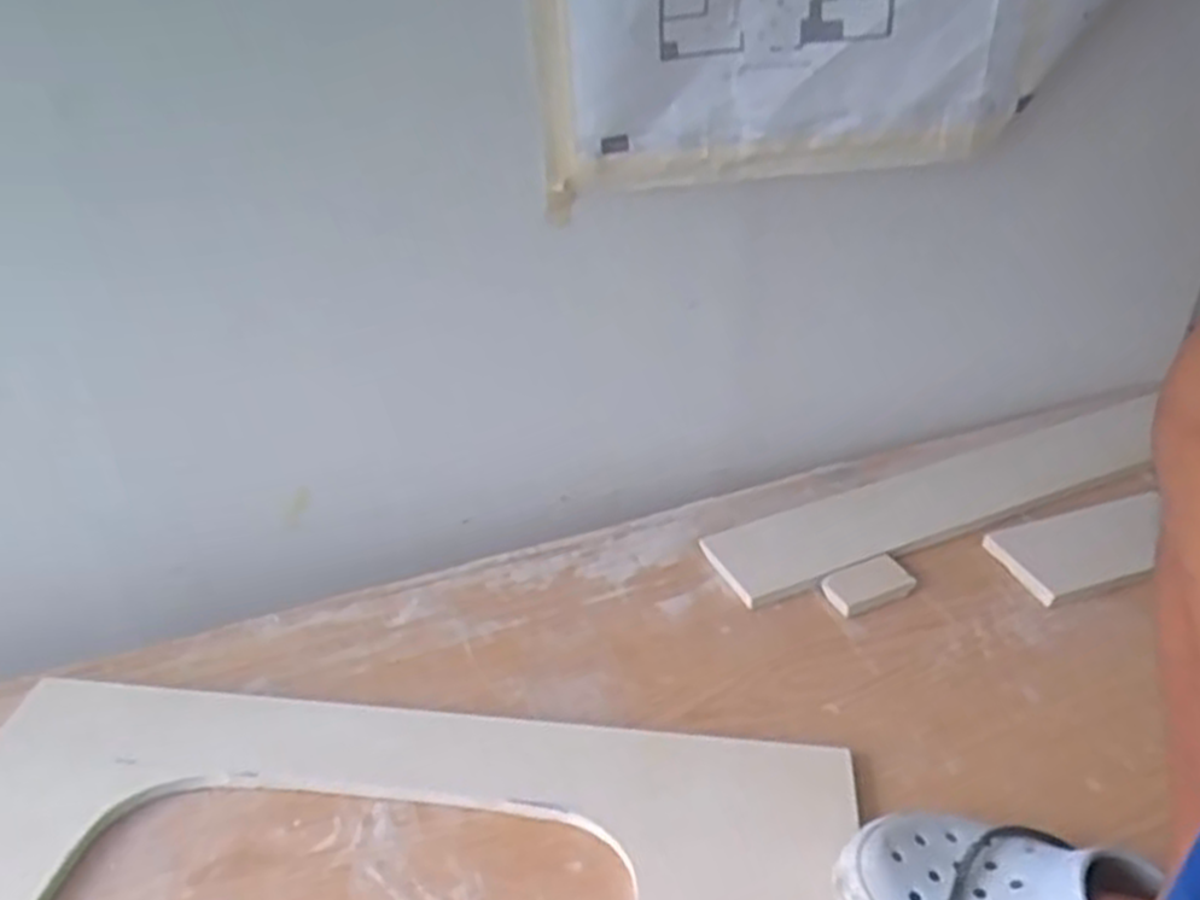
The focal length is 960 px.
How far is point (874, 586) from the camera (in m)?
0.918
